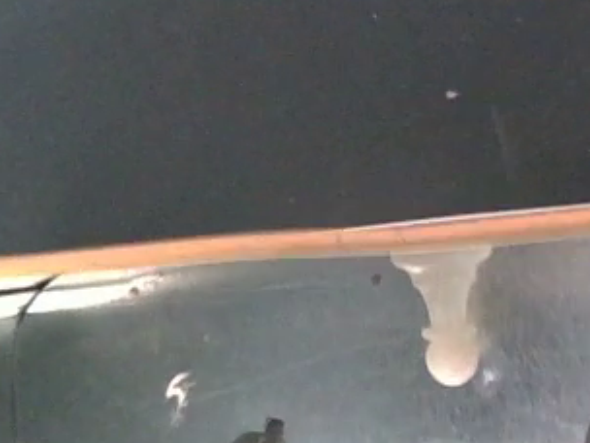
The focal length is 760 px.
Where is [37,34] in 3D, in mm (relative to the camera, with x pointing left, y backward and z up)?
(50, -159, 37)

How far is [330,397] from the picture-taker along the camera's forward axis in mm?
135

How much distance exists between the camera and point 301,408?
13.7 centimetres

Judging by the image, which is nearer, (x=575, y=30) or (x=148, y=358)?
(x=575, y=30)

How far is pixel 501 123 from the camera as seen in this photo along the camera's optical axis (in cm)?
12.8

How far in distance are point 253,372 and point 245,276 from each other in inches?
0.68

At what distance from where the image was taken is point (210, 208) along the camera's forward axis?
145 mm

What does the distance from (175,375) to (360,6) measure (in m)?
0.076

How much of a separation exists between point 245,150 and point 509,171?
0.049 meters

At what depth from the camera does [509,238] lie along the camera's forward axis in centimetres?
12.0

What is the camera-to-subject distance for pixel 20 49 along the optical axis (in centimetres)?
16.0

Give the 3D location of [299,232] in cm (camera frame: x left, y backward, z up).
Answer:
(-0.1, -13.8, -0.2)

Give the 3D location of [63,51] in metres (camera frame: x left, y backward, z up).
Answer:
(0.045, -0.157, 0.033)

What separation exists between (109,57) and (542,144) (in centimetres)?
8.4

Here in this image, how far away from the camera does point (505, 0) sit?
0.128 m

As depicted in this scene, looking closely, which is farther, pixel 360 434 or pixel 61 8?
pixel 61 8

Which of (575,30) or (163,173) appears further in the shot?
(163,173)

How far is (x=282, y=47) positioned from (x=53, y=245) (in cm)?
5.9

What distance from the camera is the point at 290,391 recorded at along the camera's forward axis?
0.452ft

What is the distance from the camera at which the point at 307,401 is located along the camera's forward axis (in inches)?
5.37
